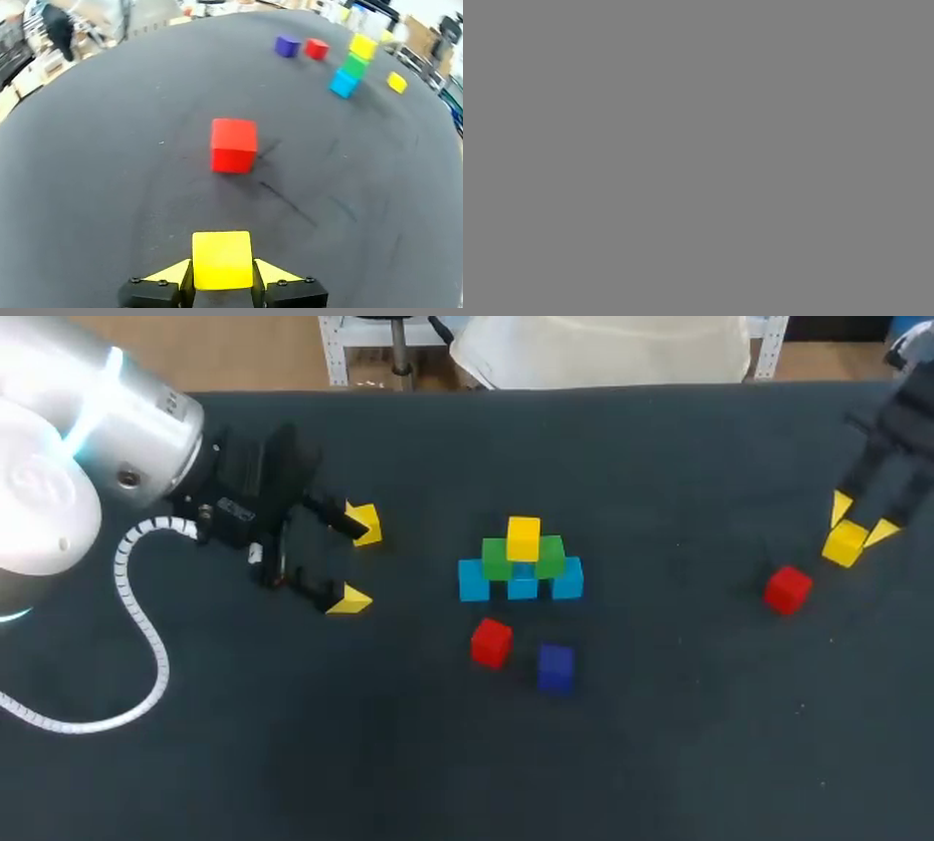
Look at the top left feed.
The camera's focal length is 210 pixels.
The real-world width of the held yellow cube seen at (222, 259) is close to 3.0 centimeters.
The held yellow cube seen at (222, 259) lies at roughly 9.9 centimeters from the camera.
